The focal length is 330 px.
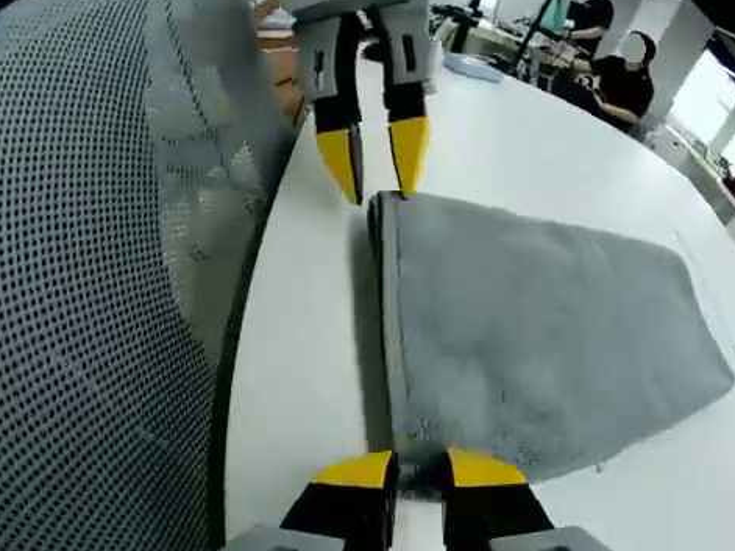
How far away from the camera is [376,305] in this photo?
0.577ft

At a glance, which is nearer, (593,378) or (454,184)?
(593,378)

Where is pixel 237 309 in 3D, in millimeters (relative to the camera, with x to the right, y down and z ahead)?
(-76, 19, 182)

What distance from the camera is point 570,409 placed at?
5.48 inches

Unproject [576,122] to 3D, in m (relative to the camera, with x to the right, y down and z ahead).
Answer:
(0.413, -0.329, 0.525)

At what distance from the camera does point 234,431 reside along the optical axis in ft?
0.407

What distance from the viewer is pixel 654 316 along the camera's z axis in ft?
0.641

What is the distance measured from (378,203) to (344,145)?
41mm

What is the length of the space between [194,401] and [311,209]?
137 millimetres

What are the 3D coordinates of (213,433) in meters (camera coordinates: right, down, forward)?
(-0.080, 0.076, 0.138)

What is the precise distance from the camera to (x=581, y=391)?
0.147 meters

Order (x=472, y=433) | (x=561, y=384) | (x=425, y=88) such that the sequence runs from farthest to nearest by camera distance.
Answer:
(x=425, y=88) → (x=561, y=384) → (x=472, y=433)

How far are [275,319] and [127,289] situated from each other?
0.250 feet

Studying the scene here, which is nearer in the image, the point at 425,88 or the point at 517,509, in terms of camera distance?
the point at 517,509

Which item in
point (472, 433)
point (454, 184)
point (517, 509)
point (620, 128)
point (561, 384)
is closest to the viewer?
point (517, 509)

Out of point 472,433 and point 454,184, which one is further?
point 454,184

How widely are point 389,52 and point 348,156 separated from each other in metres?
0.070

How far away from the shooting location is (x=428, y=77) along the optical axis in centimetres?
16.2

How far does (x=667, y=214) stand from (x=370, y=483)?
0.616 m

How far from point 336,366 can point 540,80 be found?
2446 millimetres

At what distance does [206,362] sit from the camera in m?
0.150

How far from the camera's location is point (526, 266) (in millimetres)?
191

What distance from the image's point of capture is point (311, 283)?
0.178 metres
